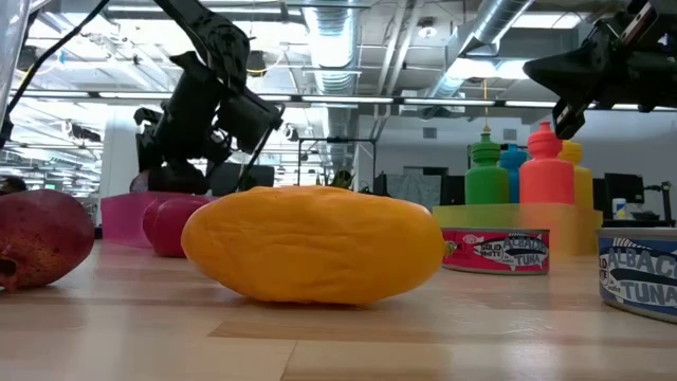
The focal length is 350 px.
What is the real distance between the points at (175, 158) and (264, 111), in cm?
13.8
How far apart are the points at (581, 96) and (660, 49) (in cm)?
9.2
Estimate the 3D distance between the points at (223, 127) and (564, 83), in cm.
42.3
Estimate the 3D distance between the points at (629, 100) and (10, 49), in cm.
71.4
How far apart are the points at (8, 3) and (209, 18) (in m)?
0.215
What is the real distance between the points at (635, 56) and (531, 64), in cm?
9.8
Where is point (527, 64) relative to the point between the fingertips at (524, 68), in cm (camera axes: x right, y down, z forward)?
0.2, -0.4, -0.3
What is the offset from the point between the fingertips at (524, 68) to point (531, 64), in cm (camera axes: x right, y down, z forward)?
0.6, -0.3, -0.5
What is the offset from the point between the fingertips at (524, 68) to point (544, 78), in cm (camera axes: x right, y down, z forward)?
1.9, 1.5, -0.8
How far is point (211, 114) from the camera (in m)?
0.474
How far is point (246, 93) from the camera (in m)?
0.477
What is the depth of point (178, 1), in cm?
45.2
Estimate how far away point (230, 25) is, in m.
0.460
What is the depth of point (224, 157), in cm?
53.1
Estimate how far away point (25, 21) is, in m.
0.415
